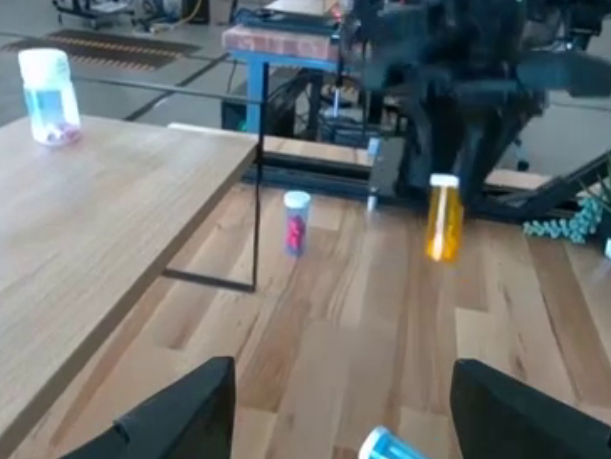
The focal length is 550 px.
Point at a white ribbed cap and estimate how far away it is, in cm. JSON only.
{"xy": [44, 61], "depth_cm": 38.6}
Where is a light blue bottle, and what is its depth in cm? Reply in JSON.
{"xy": [388, 454], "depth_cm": 35.1}
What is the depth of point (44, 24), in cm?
483.2
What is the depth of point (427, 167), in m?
0.662
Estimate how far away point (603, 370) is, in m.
0.464
